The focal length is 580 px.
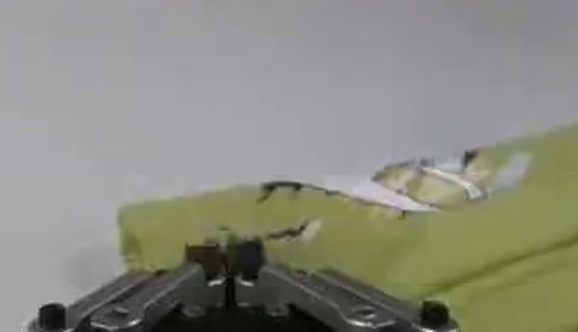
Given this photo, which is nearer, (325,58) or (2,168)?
(2,168)

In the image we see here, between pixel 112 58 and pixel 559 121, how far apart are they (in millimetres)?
336

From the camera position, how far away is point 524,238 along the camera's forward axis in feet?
1.056

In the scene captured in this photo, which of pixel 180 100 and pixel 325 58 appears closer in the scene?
pixel 180 100

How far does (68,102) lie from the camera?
358 millimetres

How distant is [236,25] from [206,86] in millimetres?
121

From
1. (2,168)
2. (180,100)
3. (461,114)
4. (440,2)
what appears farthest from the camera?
(440,2)

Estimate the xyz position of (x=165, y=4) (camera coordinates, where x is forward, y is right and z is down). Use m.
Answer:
(0.523, -0.117, -0.152)

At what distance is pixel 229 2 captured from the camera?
0.555 meters

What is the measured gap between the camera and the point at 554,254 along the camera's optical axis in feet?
1.063

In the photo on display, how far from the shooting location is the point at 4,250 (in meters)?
0.249

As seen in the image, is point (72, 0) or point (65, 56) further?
point (72, 0)

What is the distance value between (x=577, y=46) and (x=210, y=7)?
1.181 feet

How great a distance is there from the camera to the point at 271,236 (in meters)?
0.283

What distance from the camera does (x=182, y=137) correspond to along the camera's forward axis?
351 millimetres

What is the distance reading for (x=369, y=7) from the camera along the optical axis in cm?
60.6

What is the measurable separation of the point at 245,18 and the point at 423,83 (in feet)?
0.554

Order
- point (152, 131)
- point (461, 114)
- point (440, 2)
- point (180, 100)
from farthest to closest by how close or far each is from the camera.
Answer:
1. point (440, 2)
2. point (461, 114)
3. point (180, 100)
4. point (152, 131)

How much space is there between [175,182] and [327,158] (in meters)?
0.100

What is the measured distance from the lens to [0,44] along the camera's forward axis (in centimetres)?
40.5

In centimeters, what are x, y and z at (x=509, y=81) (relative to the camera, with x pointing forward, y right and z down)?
(50.9, 17.9, -7.2)

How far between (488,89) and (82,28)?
331mm

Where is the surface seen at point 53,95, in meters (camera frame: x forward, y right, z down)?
(0.363, -0.157, -0.046)
